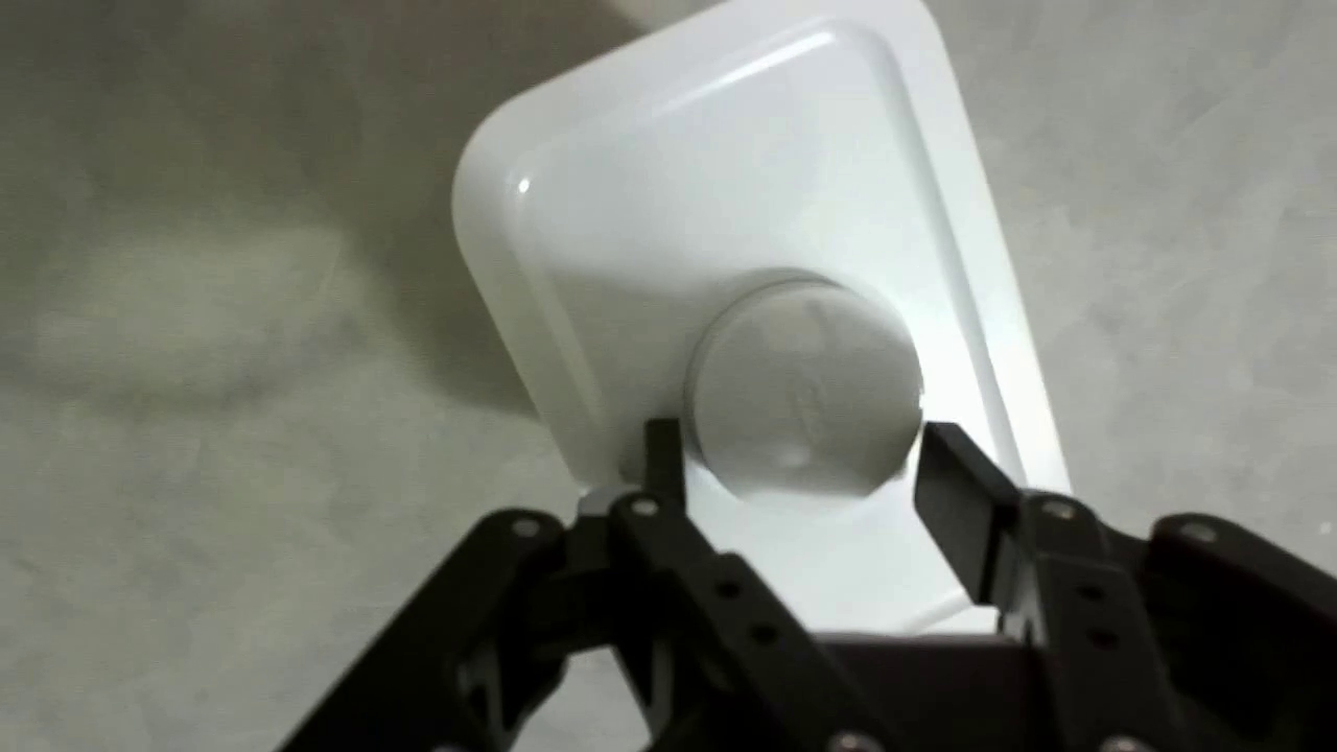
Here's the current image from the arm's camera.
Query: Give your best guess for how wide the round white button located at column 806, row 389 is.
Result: Approximately 4.9 centimetres.
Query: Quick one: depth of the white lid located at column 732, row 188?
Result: It's about 15.7 centimetres away.
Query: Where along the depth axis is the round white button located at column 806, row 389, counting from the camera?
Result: I'd estimate 15.9 centimetres.
